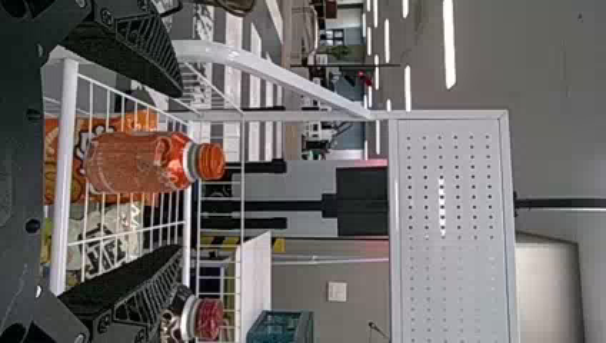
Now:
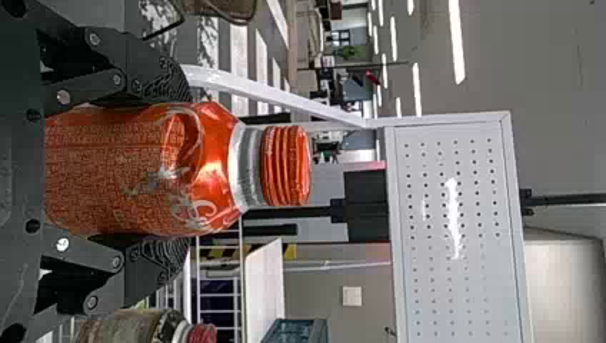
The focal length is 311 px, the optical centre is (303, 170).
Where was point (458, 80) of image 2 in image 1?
[448, 86]
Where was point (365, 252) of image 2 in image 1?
[353, 248]
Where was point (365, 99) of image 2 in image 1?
[356, 99]
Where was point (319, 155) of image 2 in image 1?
[308, 152]
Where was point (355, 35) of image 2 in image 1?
[348, 34]
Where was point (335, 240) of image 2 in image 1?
[323, 235]
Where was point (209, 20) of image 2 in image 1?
[205, 10]
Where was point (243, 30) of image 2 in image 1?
[239, 22]
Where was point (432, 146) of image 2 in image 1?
[433, 140]
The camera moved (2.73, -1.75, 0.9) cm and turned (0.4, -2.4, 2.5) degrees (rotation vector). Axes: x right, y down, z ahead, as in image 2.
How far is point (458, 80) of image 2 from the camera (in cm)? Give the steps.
In image 1: (448, 86)
Lens distortion: small
Corrected for the turn = (448, 86) rotated by (-0.4, 2.4, -2.5) degrees = (460, 80)
Shift in x = 460 - 458 = 2 px, too small to triangulate
Estimated depth ≈ 376.8 cm
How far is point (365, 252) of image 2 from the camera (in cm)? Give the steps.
In image 1: (353, 248)
Lens distortion: small
Corrected for the turn = (353, 248) rotated by (-0.4, 2.4, -2.5) degrees = (370, 248)
Shift in x = 370 - 365 = 5 px, too small to triangulate
Estimated depth ≈ 207.2 cm
